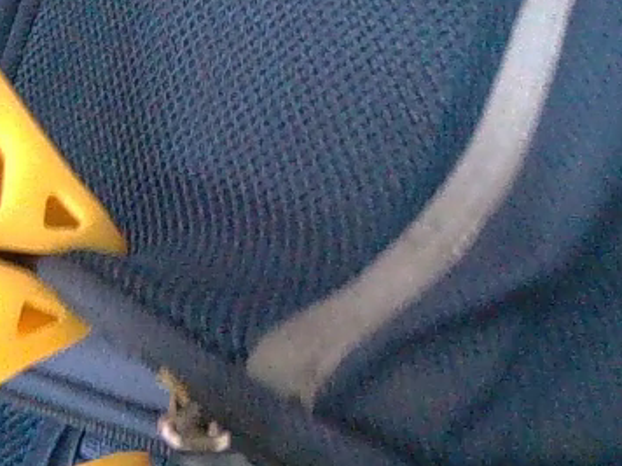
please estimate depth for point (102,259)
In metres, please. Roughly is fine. 0.10 metres
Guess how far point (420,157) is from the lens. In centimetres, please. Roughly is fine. 11 centimetres
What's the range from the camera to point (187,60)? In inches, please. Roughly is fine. 5 inches
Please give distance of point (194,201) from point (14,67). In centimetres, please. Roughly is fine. 6 centimetres
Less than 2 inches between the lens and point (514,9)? No
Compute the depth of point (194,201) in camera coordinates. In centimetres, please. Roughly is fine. 12 centimetres
